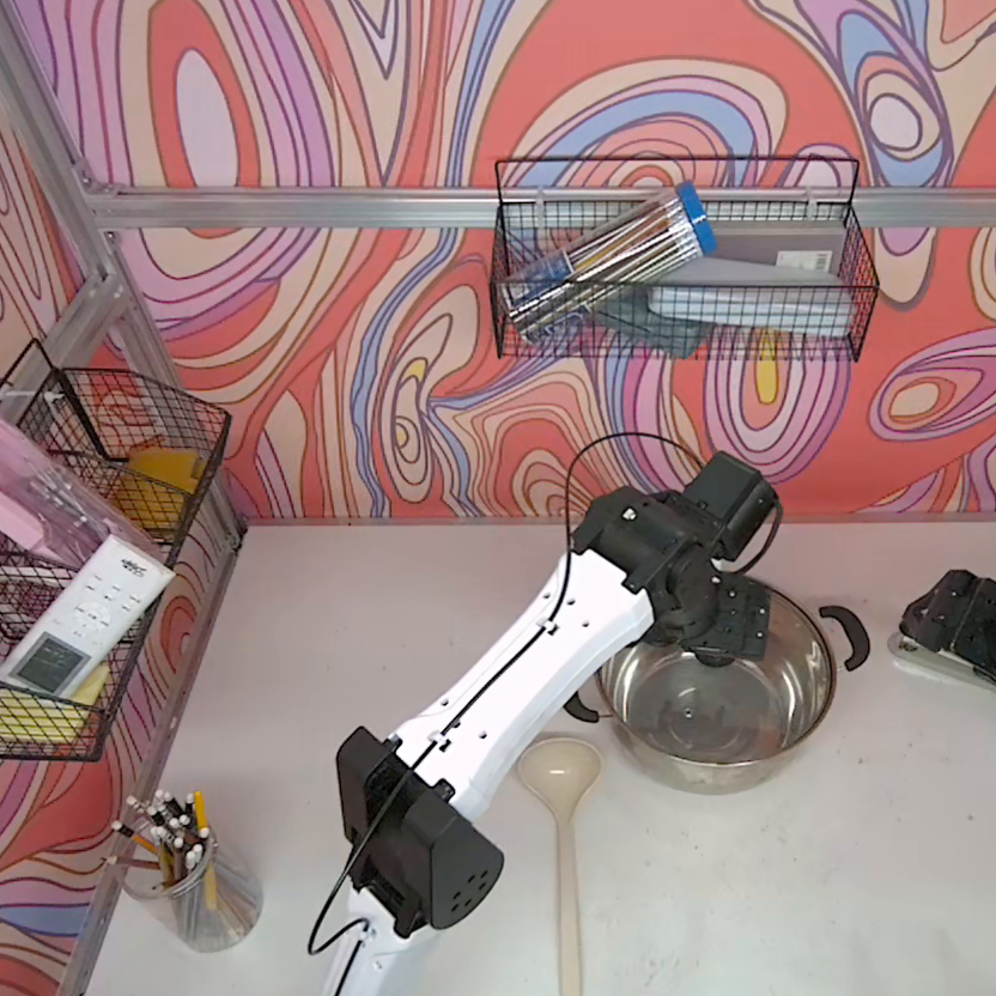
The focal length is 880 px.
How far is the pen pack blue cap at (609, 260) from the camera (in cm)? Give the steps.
Real span ≈ 20.2 cm
Endpoints: (508, 307), (710, 213)
Span in pixels = √((710 − 508)² + (307 − 213)²) = 223 px
Depth = focal length × real span / span in pixels = 880 × 20.2 / 223 = 79.7 cm
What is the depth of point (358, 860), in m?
0.570
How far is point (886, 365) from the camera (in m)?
1.095
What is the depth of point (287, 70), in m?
0.833
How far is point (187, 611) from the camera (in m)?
1.156
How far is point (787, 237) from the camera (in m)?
0.899
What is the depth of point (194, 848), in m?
0.749
